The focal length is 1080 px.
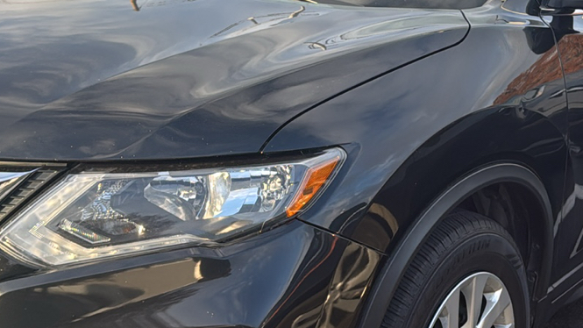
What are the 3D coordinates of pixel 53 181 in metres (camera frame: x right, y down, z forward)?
(-0.45, 0.03, 2.07)

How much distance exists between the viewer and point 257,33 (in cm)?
255

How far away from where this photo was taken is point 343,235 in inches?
84.1

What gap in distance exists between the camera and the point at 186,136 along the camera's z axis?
6.90 ft

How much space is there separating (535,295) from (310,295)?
3.49 feet

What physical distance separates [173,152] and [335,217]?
0.34 metres

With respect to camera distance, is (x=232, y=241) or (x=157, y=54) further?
(x=157, y=54)

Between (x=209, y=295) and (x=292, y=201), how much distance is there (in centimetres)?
24

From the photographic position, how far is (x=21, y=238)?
205 centimetres

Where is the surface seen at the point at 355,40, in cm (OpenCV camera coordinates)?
(15, -28, 248)

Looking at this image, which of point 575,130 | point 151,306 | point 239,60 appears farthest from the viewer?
point 575,130

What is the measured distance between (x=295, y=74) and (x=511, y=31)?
72 cm

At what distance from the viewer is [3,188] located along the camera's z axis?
2.08 metres

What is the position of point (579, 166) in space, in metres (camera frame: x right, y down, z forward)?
(0.79, 0.01, 2.93)

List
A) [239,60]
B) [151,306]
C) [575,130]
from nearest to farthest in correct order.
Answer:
[151,306] < [239,60] < [575,130]

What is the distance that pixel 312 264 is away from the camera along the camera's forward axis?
2090 millimetres

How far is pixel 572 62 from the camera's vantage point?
113 inches

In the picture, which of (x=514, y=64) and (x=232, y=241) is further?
(x=514, y=64)

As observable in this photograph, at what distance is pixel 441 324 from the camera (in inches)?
97.7

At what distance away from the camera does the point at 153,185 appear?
2.07 meters

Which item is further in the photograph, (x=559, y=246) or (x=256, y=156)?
(x=559, y=246)

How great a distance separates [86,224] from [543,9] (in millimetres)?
1437

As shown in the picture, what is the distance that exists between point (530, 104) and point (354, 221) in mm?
758
